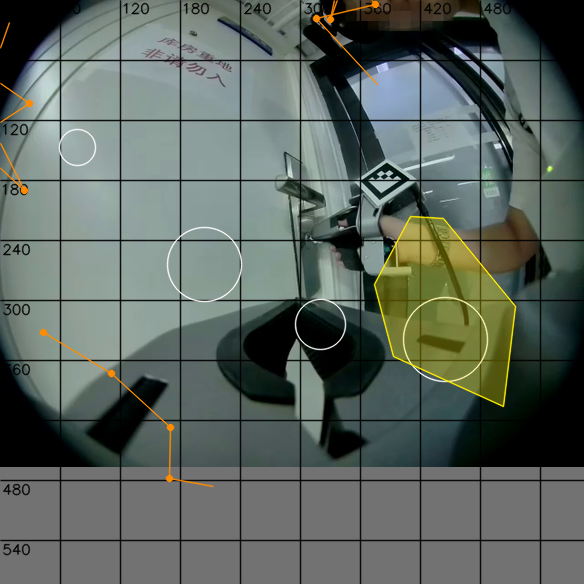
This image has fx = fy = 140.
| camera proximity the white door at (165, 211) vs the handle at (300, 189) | the white door |
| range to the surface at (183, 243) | 12.6cm |
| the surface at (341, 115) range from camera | 66.8cm |
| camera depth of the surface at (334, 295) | 31.1cm |
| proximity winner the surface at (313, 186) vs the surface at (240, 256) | the surface at (240, 256) |
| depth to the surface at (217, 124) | 16.8cm |
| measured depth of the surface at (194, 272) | 13.0cm |
